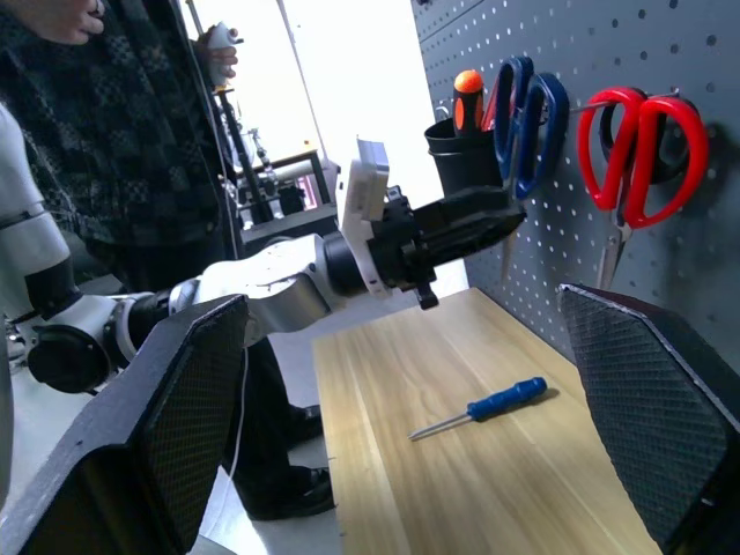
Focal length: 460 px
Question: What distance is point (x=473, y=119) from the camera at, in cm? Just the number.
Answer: 38.5

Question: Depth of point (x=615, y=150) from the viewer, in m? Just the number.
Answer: 0.277

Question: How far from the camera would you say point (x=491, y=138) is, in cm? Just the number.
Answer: 40.4

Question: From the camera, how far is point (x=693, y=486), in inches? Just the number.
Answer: 2.5

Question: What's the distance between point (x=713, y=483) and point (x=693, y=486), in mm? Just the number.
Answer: 3

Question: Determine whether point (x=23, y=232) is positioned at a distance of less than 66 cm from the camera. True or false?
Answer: True.

